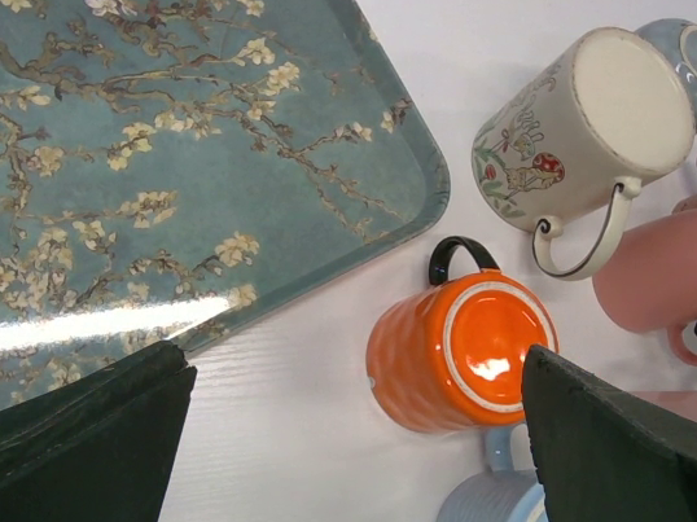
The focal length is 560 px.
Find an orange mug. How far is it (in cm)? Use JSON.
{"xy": [452, 338], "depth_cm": 28.8}
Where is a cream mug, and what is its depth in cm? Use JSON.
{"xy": [590, 135], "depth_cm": 32.7}
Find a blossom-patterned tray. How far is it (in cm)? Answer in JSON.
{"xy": [123, 148], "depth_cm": 32.6}
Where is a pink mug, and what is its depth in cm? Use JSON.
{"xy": [696, 263], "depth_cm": 36.8}
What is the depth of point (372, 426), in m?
0.349
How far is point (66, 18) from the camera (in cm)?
33.1
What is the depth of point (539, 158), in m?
0.362
